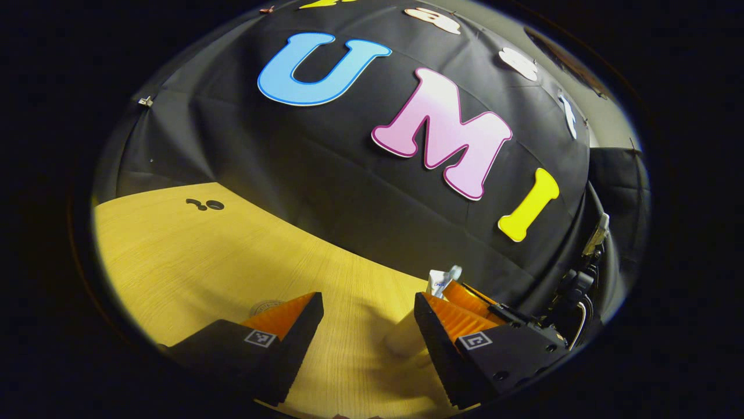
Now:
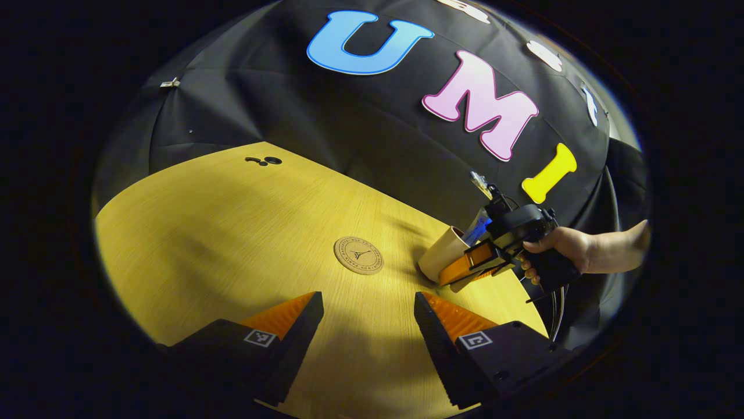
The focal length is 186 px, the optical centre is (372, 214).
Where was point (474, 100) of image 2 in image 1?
[435, 129]
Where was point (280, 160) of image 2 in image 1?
[222, 205]
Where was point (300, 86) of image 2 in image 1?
[249, 121]
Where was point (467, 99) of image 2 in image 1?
[426, 127]
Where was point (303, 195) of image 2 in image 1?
[230, 248]
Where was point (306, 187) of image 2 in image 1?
[237, 238]
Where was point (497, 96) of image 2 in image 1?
[463, 121]
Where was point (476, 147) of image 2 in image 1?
[439, 187]
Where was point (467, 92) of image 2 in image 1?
[426, 118]
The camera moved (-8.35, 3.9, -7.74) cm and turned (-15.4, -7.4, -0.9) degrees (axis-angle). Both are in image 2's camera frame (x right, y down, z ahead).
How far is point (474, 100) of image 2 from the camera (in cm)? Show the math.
Same point in image 1: (435, 129)
Lens distortion: too large to triangulate
Estimated depth ≈ 38.8 cm
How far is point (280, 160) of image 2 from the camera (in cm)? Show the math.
Same point in image 1: (222, 205)
Lens distortion: too large to triangulate
Estimated depth ≈ 49.6 cm
